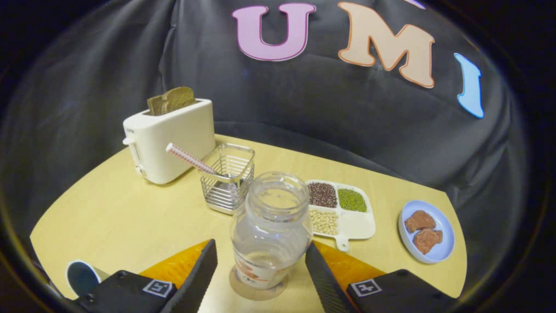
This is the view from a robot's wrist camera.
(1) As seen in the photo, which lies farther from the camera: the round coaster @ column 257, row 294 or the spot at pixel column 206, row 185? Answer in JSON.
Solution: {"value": "spot at pixel column 206, row 185"}
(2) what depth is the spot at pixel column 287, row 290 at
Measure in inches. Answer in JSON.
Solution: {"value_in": 7.0}
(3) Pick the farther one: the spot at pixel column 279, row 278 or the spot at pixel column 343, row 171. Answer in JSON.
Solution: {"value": "spot at pixel column 343, row 171"}
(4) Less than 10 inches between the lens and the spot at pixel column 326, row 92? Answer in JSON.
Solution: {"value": false}
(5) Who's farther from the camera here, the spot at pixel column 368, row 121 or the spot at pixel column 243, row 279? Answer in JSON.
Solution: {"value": "spot at pixel column 368, row 121"}
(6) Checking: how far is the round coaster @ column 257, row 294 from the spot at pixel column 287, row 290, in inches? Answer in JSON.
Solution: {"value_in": 1.6}
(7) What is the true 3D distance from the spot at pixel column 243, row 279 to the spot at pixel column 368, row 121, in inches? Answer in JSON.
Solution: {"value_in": 23.9}
